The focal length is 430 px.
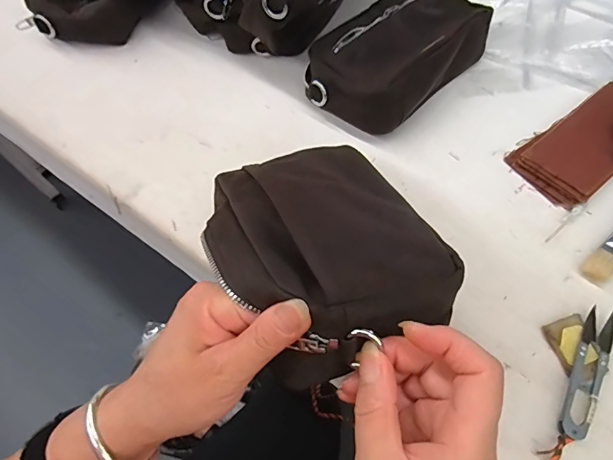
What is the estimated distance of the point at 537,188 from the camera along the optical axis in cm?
38.7

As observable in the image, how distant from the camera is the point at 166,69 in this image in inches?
19.99

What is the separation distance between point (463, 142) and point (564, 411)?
262 millimetres

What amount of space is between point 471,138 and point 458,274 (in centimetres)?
22.7

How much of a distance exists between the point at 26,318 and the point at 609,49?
236.8cm

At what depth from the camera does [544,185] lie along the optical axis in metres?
0.383

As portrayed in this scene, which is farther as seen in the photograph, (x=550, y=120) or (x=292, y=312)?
(x=550, y=120)

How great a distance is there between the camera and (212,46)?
20.85 inches

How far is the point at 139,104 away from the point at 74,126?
68 mm

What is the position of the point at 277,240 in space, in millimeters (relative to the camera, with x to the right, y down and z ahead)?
(-16, 6, 247)

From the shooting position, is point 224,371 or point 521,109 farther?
point 521,109

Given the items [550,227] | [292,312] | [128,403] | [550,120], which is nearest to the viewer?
[292,312]

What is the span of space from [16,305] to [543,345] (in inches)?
91.11

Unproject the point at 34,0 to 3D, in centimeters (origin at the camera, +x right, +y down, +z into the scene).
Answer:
(-30.5, -25.8, 54.0)

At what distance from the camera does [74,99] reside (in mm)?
507

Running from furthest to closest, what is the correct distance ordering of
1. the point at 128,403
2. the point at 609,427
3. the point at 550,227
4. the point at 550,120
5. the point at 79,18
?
1. the point at 79,18
2. the point at 550,120
3. the point at 550,227
4. the point at 609,427
5. the point at 128,403

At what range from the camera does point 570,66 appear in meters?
0.454

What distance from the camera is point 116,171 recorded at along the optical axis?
43.2 cm

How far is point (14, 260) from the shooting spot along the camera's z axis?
203.9 centimetres

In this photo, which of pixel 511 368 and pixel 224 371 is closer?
pixel 224 371

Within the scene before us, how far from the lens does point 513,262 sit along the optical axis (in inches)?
13.78

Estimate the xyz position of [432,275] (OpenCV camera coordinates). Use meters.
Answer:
(0.074, 0.027, 0.243)

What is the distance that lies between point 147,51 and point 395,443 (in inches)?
20.06
